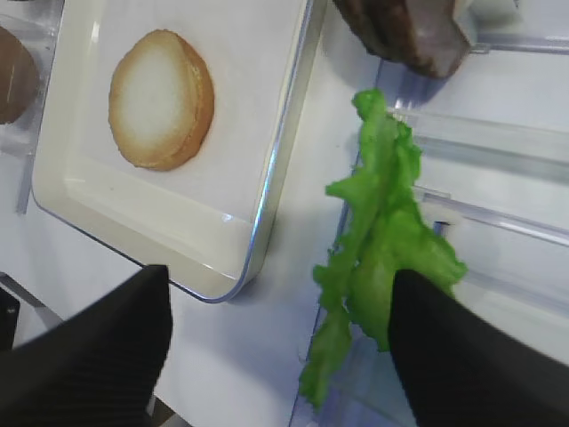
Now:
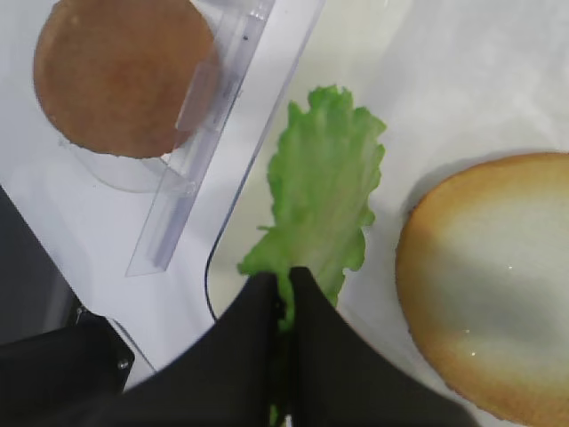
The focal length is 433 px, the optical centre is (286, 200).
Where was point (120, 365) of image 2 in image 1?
[6, 315]
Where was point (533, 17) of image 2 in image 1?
out of view
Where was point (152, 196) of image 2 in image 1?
[12, 170]
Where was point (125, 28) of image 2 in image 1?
out of view
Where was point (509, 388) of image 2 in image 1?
[149, 151]
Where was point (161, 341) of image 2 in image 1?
[24, 268]
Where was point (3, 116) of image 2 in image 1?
out of view
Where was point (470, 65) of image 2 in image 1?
[130, 18]
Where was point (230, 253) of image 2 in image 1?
[42, 166]
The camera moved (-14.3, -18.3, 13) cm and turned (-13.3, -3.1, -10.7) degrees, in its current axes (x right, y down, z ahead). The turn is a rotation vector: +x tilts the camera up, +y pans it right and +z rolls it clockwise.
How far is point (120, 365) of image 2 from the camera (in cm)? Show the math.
Same point in image 1: (6, 315)
Lens distortion: small
Corrected for the turn = (6, 315) rotated by (13.3, 3.1, 10.7) degrees = (37, 162)
Parallax in y = 162 - 365 = -203 px
Pixels from centre = 162 - 200 = -38 px
Depth = (focal length * move down - pixels from centre * move ahead) / parallax = (433 * (-18.3) - (-38) * 13) / (-203) = (-7923.9 - (-494)) / (-203) = -7429.9 / (-203) = 36.6 cm
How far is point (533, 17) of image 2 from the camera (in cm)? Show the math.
Same point in image 1: out of view, so can't triangulate
Depth by eye ~ 16.1 cm
